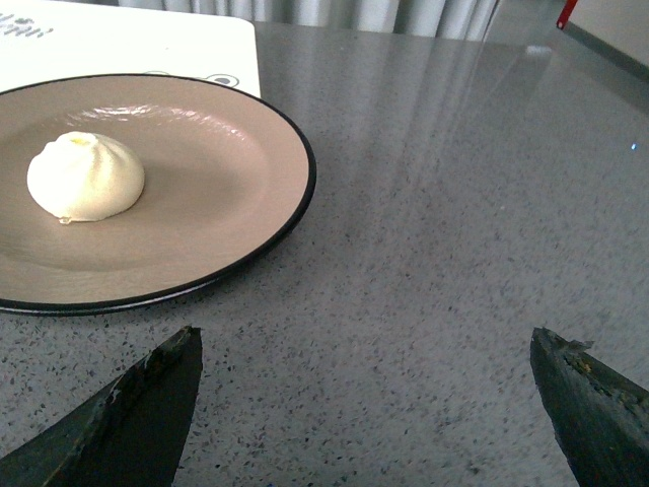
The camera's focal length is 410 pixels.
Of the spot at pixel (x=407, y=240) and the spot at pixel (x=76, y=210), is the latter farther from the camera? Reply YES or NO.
NO
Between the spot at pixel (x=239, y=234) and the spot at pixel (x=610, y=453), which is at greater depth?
The spot at pixel (x=239, y=234)
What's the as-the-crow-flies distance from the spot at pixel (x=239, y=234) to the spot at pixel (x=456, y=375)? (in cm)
13.9 cm
